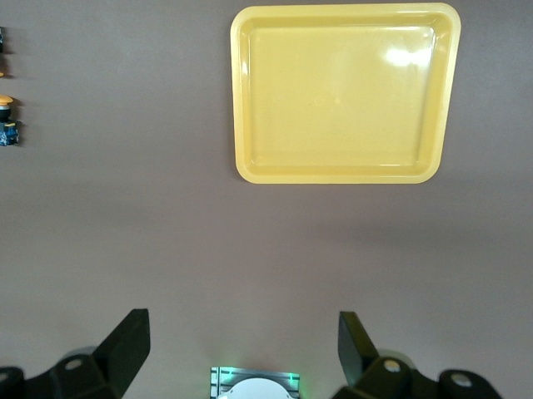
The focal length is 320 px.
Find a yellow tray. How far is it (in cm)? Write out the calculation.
Position in the image: (343, 86)
Endpoints: (233, 93), (450, 93)
Span in the image = 450 − 233 = 217 px
Real span ≈ 33.1 cm
Depth = focal length × real span ÷ span in the image = 320 × 33.1 ÷ 217 = 48.8 cm
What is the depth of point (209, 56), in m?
0.504
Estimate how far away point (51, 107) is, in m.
0.538
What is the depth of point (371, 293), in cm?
62.7
